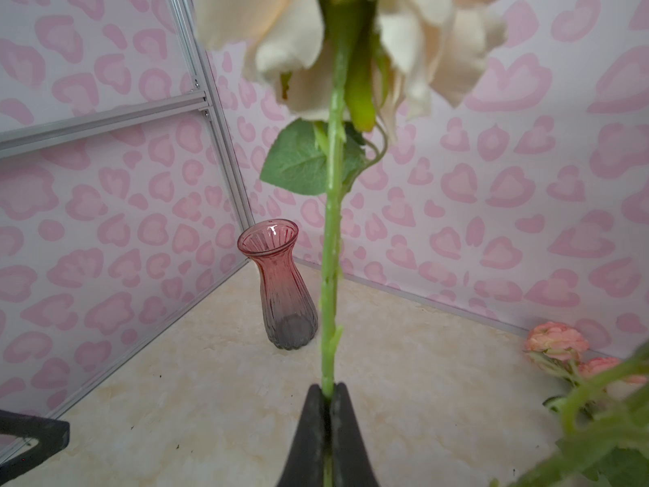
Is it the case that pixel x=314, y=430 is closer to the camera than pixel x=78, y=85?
Yes.
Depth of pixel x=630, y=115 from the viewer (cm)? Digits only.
31.7
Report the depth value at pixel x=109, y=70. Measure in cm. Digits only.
50.4
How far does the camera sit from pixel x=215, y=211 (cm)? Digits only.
74.6
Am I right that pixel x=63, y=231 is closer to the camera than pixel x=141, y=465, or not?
No.
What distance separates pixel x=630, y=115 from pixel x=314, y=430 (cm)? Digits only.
47.3
